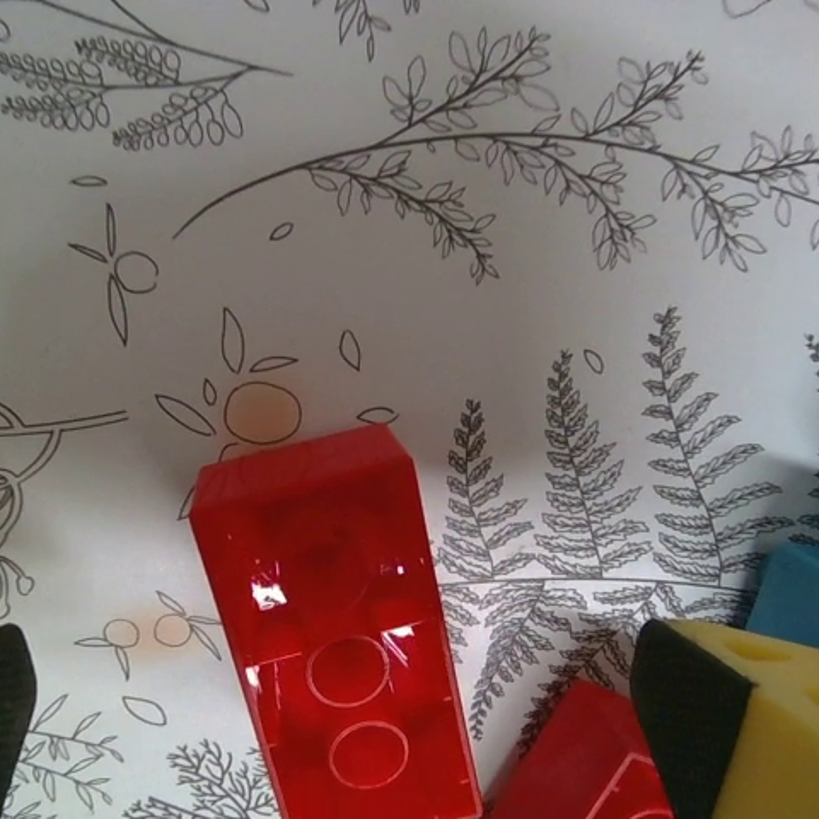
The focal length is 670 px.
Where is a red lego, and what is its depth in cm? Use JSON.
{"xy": [338, 623], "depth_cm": 9.8}
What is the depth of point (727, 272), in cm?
11.4
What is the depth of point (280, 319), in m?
0.11
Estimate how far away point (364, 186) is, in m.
0.10
